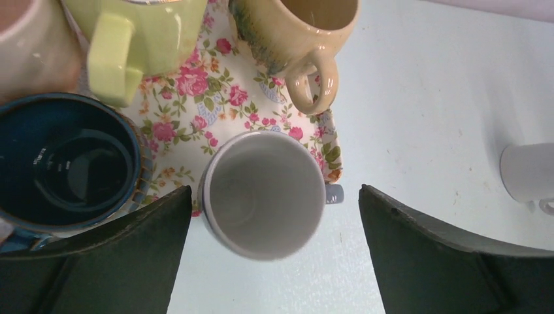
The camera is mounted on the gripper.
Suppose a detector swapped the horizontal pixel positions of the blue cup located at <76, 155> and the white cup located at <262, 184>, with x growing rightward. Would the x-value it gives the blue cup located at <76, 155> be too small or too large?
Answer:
too large
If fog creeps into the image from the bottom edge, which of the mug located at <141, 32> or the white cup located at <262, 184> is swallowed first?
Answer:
the white cup
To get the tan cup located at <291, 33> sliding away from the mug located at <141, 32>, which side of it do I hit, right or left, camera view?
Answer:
left
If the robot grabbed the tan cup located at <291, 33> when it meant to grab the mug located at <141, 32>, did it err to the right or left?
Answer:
right
